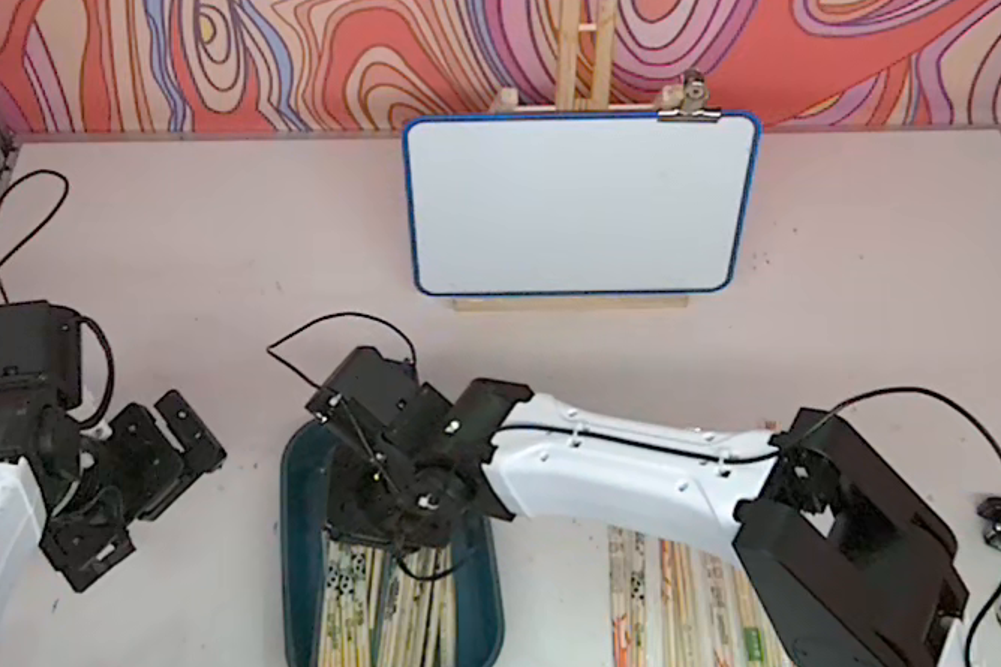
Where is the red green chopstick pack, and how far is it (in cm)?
(682, 580), 90.2 cm
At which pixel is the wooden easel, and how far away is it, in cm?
(568, 104), 91.6 cm
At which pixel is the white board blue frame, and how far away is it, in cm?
(544, 204), 96.4 cm
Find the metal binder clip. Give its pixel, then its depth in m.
(684, 102), 0.883 m
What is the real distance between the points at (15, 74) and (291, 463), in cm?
58.3
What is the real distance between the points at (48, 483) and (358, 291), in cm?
50.9
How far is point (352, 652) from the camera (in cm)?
85.5
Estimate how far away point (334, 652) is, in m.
0.85
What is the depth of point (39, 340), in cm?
66.4
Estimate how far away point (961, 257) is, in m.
1.13
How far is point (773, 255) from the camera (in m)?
1.12
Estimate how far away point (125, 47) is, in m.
1.18
